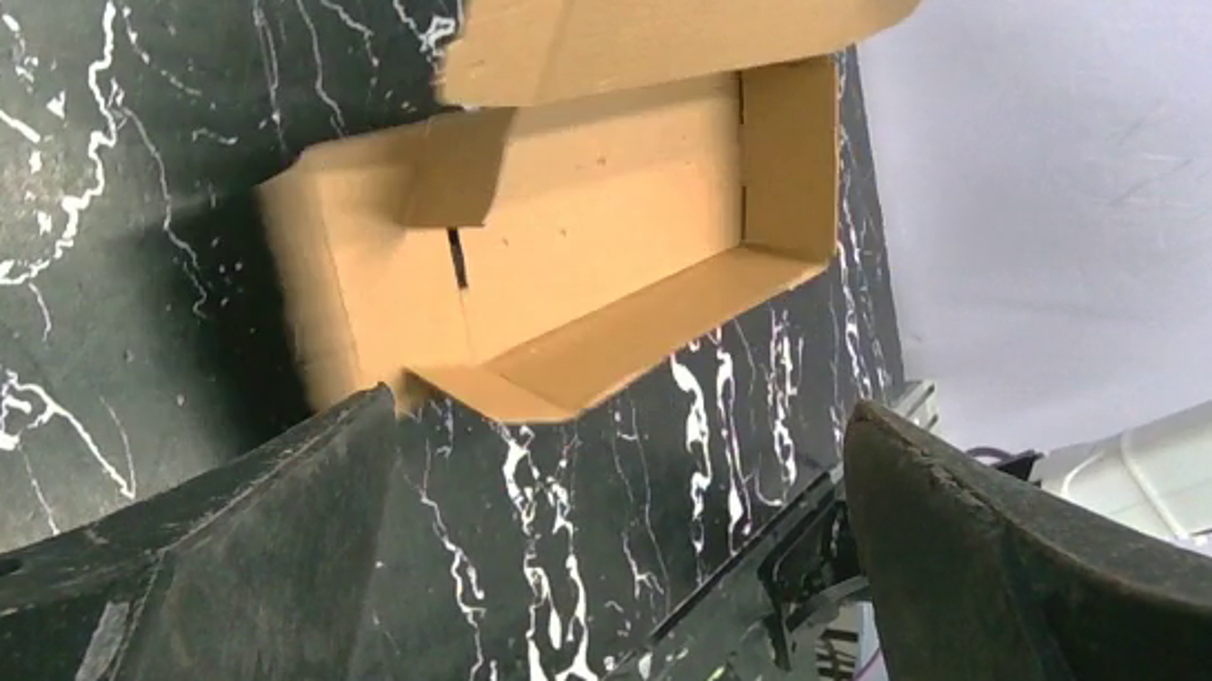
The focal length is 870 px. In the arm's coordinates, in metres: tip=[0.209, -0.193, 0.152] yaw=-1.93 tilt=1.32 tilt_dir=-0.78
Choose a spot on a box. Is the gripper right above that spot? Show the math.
Box: pixel (516, 258)
Spot straight below the gripper: (163, 439)
Gap right in the picture ~ 0.105 m
Gap up in the picture ~ 0.068 m
Picture right, in the arm's axes = (cos(yaw), sin(yaw)) = (cos(-1.93), sin(-1.93)) = (-0.352, -0.936)
Picture up, in the arm's axes = (-sin(yaw), cos(yaw)) = (0.936, -0.352)
Move = gap right * picture right + gap up * picture up = 0.105 * (-0.352, -0.936) + 0.068 * (0.936, -0.352) = (0.027, -0.122) m
Goal = tip + move = (0.209, -0.193) + (0.027, -0.122) = (0.236, -0.315) m
Length of the move = sqrt(0.027**2 + (-0.122)**2) = 0.125 m
Lined up (within 0.02 m)? 0.125 >= 0.02, so no
